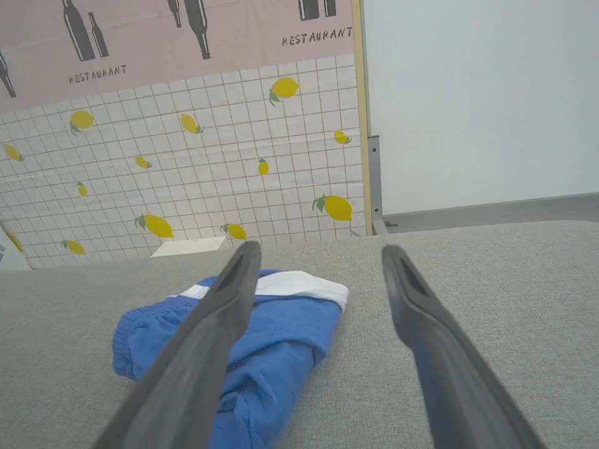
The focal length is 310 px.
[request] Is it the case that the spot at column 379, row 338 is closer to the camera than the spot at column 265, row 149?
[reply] Yes
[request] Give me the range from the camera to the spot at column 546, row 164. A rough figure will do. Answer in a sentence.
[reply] The distance between the lens and the spot at column 546, row 164 is 0.98 metres.
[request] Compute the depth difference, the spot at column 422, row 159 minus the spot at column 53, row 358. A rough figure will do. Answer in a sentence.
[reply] From the viewpoint, the spot at column 422, row 159 is farther than the spot at column 53, row 358 by approximately 0.71 metres.
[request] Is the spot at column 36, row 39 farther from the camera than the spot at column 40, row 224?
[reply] No
